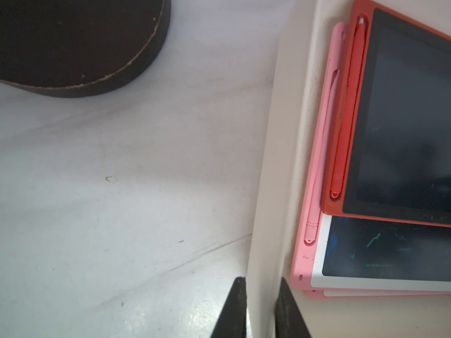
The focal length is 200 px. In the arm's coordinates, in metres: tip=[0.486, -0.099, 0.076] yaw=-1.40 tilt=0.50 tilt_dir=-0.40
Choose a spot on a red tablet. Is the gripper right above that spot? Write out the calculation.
Red tablet: at (432, 133)
Going straight down, the gripper lands at: (232, 239)
Error right in the picture: about 0.145 m
Error up in the picture: about 0.075 m
Picture right, in the arm's axes = (cos(yaw), sin(yaw)) = (cos(-1.40), sin(-1.40)) = (0.170, -0.985)
Picture up, in the arm's axes = (-sin(yaw), cos(yaw)) = (0.985, 0.170)
Move = error right * picture right + error up * picture up = 0.145 * (0.170, -0.985) + 0.075 * (0.985, 0.170) = (0.099, -0.130) m
Target = tip + move = (0.486, -0.099) + (0.099, -0.130) = (0.585, -0.229) m
Length of the move = sqrt(0.099^2 + (-0.130)^2) = 0.163 m
Lined up (within 0.02 m)? 0.163 >= 0.02, so no
